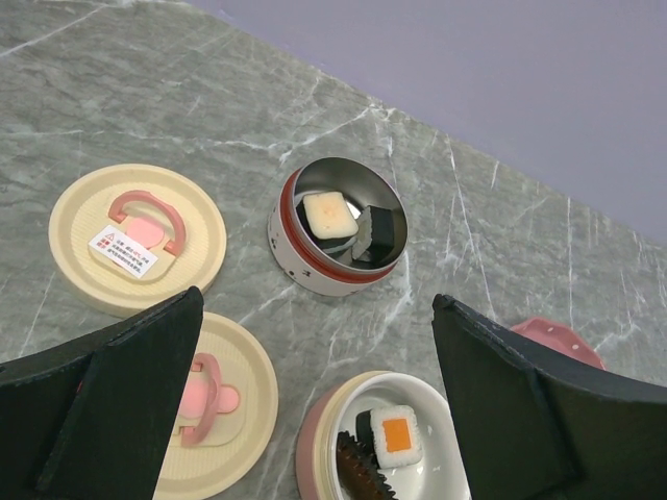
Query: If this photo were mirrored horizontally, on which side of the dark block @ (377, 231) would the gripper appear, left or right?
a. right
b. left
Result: a
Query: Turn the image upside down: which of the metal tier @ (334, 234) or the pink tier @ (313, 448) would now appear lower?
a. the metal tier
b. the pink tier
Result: a
